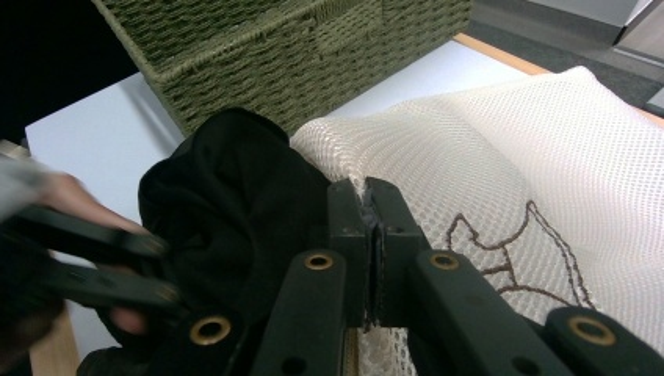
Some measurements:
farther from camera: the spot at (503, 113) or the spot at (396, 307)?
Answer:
spot at (503, 113)
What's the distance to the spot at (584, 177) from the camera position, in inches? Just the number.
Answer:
10.4
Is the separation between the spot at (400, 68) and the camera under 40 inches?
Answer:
Yes
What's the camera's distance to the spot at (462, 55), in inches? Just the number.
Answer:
16.2
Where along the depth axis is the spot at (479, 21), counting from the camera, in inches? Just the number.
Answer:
64.7
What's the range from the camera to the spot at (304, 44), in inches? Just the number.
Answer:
12.0
